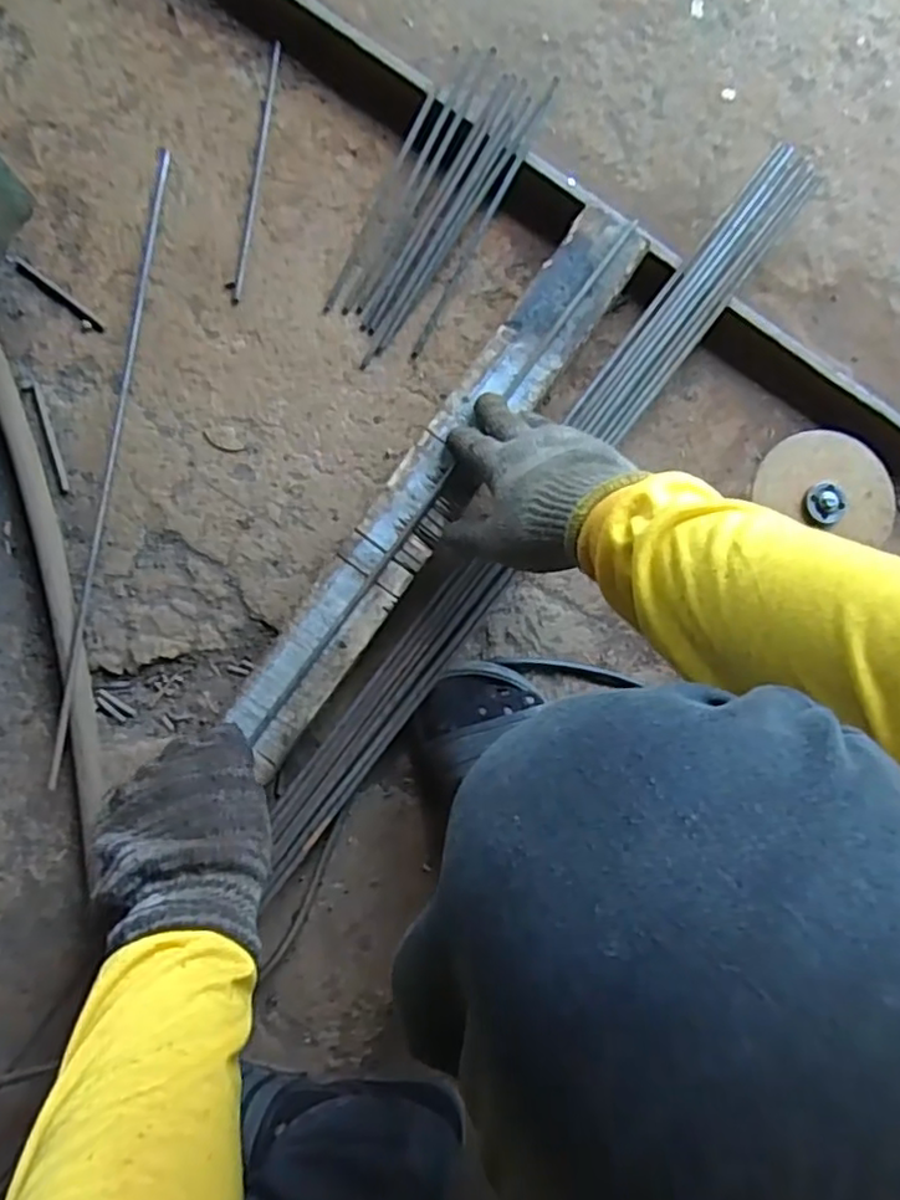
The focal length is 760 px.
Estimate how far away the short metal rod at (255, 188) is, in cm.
62.6
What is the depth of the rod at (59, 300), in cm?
61.2
